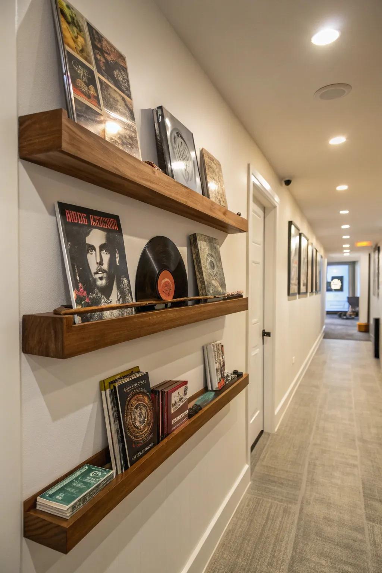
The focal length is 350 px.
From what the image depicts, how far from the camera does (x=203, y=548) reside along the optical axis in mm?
1674

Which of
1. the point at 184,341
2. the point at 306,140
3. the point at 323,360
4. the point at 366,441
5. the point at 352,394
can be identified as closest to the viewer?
the point at 184,341

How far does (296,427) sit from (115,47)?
3.43 m

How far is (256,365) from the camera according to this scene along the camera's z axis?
3.14 m

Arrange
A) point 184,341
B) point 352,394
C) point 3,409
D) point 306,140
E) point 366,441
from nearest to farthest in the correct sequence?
1. point 3,409
2. point 184,341
3. point 306,140
4. point 366,441
5. point 352,394

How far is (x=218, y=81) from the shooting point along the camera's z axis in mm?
1826

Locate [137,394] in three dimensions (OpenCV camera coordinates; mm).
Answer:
(-160, 325, 1058)

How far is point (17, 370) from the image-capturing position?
0.75 metres

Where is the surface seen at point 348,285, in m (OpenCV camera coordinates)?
(7.43, -0.06, 16.56)

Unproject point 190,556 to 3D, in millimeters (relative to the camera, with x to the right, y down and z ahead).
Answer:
(-1, 1213, 1574)

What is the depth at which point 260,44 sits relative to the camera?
1526 millimetres

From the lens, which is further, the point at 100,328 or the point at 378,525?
the point at 378,525

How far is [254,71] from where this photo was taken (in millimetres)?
1733

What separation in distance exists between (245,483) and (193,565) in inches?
34.5

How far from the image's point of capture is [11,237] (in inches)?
29.1

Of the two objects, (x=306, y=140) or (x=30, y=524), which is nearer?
(x=30, y=524)

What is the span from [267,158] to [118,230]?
7.49 feet

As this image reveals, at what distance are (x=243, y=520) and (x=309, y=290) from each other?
4757 millimetres

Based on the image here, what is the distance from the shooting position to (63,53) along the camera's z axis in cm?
83

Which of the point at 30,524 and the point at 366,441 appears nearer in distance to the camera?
the point at 30,524

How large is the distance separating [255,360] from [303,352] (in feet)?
9.39

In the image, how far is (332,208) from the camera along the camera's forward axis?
4.91 metres

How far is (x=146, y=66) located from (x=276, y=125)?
1.34 metres
